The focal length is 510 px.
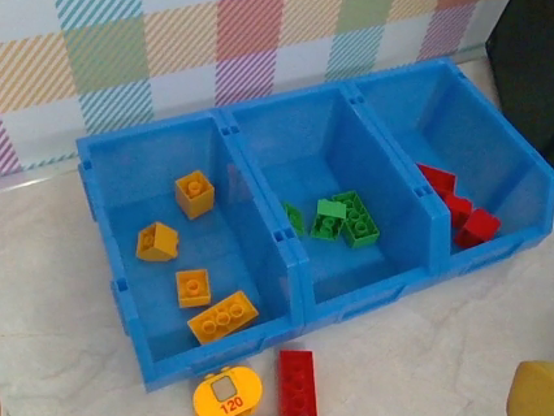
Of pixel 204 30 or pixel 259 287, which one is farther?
pixel 204 30

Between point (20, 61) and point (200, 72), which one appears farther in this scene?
point (200, 72)

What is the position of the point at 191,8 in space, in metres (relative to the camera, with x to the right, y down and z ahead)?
(-0.096, -0.225, 0.565)

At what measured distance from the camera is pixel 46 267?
535 millimetres

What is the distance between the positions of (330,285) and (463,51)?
54.1 cm

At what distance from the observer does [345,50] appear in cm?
74.1

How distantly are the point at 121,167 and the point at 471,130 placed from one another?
0.414 m

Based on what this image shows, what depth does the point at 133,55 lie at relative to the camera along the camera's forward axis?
57.5 cm

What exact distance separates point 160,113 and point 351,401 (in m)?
0.417

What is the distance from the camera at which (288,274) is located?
1.475 feet

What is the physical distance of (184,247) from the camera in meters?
0.569

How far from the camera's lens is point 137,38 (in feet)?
1.839

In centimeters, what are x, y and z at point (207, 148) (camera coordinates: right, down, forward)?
(-7.9, -6.7, 57.0)

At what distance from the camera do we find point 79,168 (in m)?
0.487

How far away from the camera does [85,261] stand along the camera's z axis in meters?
0.546

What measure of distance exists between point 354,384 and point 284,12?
1.444 ft

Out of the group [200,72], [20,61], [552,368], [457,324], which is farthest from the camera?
[200,72]

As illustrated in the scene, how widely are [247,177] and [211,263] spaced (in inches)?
4.70

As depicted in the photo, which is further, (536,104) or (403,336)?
(536,104)

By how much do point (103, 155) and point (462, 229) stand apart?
1.332 feet

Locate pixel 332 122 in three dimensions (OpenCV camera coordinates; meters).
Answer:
(0.066, -0.103, 0.618)

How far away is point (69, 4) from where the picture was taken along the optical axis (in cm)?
49.3

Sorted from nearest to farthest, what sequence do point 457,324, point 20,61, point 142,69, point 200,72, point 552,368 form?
point 552,368
point 20,61
point 457,324
point 142,69
point 200,72
